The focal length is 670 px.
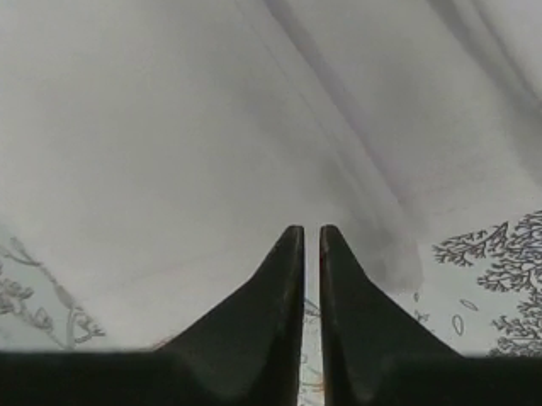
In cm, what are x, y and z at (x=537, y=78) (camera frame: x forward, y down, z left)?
(12.9, -2.5, -5.4)

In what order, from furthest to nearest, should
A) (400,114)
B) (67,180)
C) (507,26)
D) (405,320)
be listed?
1. (67,180)
2. (400,114)
3. (507,26)
4. (405,320)

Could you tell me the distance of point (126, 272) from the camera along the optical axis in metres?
0.193

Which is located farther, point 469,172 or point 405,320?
point 469,172

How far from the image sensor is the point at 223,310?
0.098 m

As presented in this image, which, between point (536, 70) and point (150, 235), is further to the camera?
point (150, 235)

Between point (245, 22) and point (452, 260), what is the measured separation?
0.268ft

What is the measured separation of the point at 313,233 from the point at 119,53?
0.065 metres

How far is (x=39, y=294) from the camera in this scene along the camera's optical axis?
225 mm

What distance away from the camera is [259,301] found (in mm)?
100

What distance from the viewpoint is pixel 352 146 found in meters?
0.152

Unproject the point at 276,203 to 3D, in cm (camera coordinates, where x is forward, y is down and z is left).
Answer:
(16.8, 0.0, -0.1)

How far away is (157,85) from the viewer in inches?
5.98

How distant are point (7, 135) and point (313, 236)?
81 mm

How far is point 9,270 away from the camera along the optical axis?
21.9 centimetres

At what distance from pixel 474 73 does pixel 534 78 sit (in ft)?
0.039

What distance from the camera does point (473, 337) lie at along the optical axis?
0.192 metres

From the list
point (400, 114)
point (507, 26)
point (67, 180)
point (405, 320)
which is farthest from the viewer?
point (67, 180)

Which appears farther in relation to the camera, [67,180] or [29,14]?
[67,180]

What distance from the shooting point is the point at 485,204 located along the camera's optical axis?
15.6cm

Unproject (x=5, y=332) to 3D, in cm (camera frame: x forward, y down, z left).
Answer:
(24.6, 4.5, 9.4)

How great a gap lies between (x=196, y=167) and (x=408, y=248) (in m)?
0.058

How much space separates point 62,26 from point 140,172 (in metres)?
0.041
